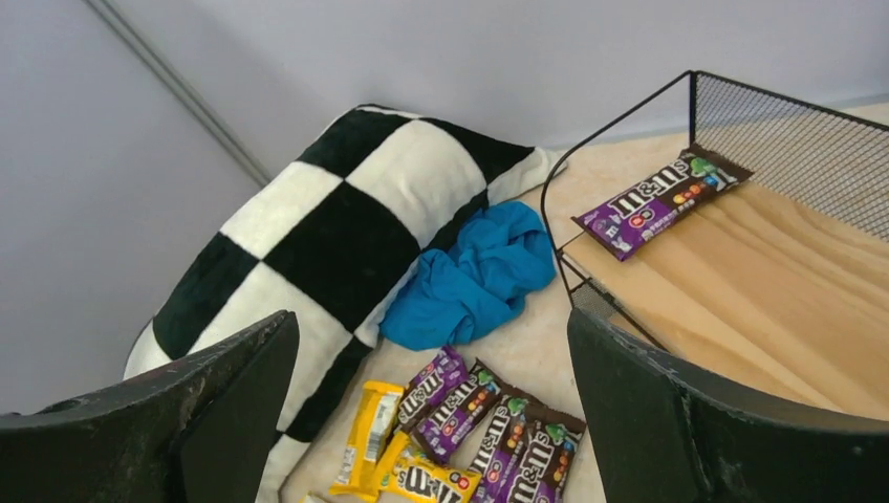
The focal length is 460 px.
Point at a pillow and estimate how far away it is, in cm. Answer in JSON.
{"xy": [371, 201], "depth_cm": 59.4}
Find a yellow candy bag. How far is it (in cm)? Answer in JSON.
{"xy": [381, 393], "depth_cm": 56.0}
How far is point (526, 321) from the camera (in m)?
0.570
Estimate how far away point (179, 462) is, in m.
0.080
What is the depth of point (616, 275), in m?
0.362
